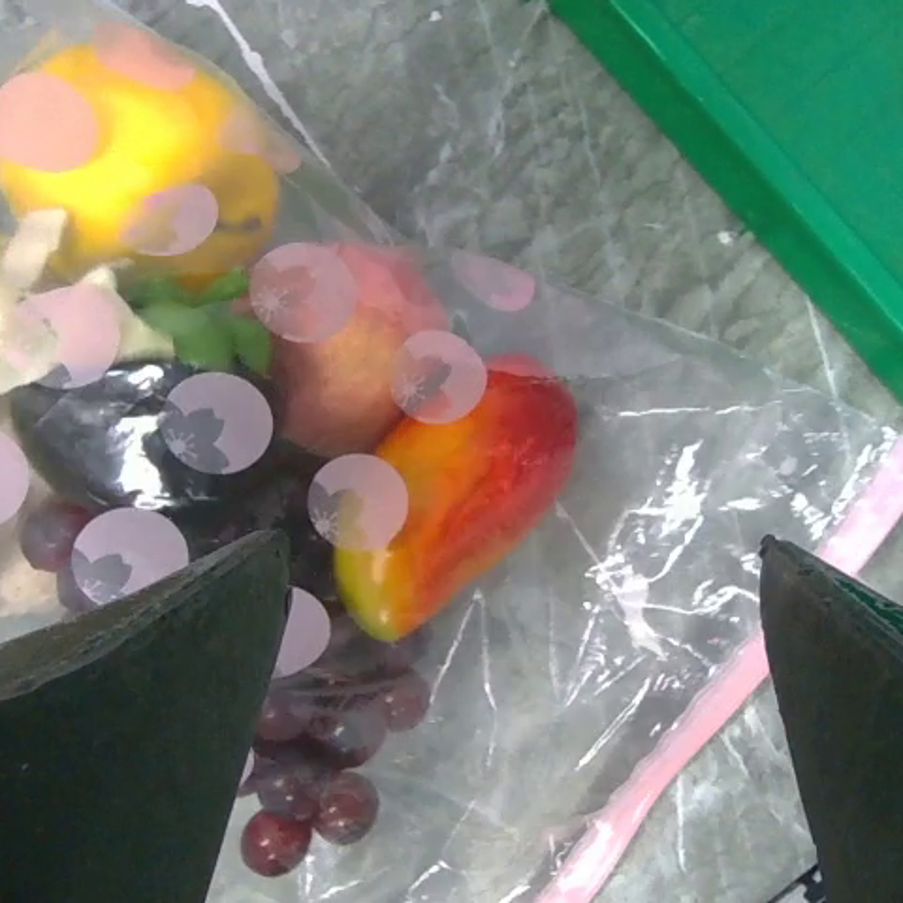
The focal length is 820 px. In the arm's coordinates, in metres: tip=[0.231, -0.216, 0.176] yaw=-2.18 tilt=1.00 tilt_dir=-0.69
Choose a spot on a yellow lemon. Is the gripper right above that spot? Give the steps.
Yellow lemon: at (136, 142)
Where the gripper would land: (496, 550)
Error right in the image ~ -0.100 m
Error up in the image ~ 0.108 m
Image right, in the arm's axes = (cos(yaw), sin(yaw)) = (cos(-2.18), sin(-2.18)) = (-0.572, -0.820)
Image up, in the arm's axes = (-sin(yaw), cos(yaw)) = (0.820, -0.572)
Move = error right * image right + error up * image up = -0.100 * (-0.572, -0.820) + 0.108 * (0.820, -0.572) = (0.146, 0.020) m
New position = tip + move = (0.231, -0.216) + (0.146, 0.020) = (0.377, -0.196) m
Distance to move = sqrt(0.146**2 + 0.020**2) = 0.147 m
Lined up (within 0.02 m)? 0.147 >= 0.02, so no
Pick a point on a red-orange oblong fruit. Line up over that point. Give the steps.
Red-orange oblong fruit: at (465, 480)
Where the gripper would land: (496, 550)
Error right in the image ~ -0.010 m
Error up in the image ~ 0.020 m
Image right, in the arm's axes = (cos(yaw), sin(yaw)) = (cos(-2.18), sin(-2.18)) = (-0.572, -0.820)
Image up, in the arm's axes = (-sin(yaw), cos(yaw)) = (0.820, -0.572)
Move = error right * image right + error up * image up = -0.010 * (-0.572, -0.820) + 0.020 * (0.820, -0.572) = (0.022, -0.003) m
New position = tip + move = (0.231, -0.216) + (0.022, -0.003) = (0.253, -0.219) m
Distance to move = sqrt(0.022**2 + (-0.003)**2) = 0.022 m
Lined up before the move (within 0.02 m)? 0.022 >= 0.02, so no
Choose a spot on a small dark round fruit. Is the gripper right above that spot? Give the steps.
Small dark round fruit: at (51, 535)
Where the gripper would land: (496, 550)
Error right in the image ~ -0.114 m
Error up in the image ~ 0.003 m
Image right, in the arm's axes = (cos(yaw), sin(yaw)) = (cos(-2.18), sin(-2.18)) = (-0.572, -0.820)
Image up, in the arm's axes = (-sin(yaw), cos(yaw)) = (0.820, -0.572)
Move = error right * image right + error up * image up = -0.114 * (-0.572, -0.820) + 0.003 * (0.820, -0.572) = (0.068, 0.092) m
New position = tip + move = (0.231, -0.216) + (0.068, 0.092) = (0.299, -0.124) m
Distance to move = sqrt(0.068**2 + 0.092**2) = 0.114 m
Lined up (within 0.02 m)? 0.114 >= 0.02, so no
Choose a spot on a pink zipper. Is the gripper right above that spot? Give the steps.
Pink zipper: at (738, 687)
Where the gripper would land: (496, 550)
Error right in the image ~ 0.092 m
Error up in the image ~ -0.049 m
Image right, in the arm's axes = (cos(yaw), sin(yaw)) = (cos(-2.18), sin(-2.18)) = (-0.572, -0.820)
Image up, in the arm's axes = (-sin(yaw), cos(yaw)) = (0.820, -0.572)
Move = error right * image right + error up * image up = 0.092 * (-0.572, -0.820) + (-0.049) * (0.820, -0.572) = (-0.093, -0.047) m
New position = tip + move = (0.231, -0.216) + (-0.093, -0.047) = (0.138, -0.263) m
Distance to move = sqrt((-0.093)**2 + (-0.047)**2) = 0.104 m
Lined up (within 0.02 m)? 0.104 >= 0.02, so no
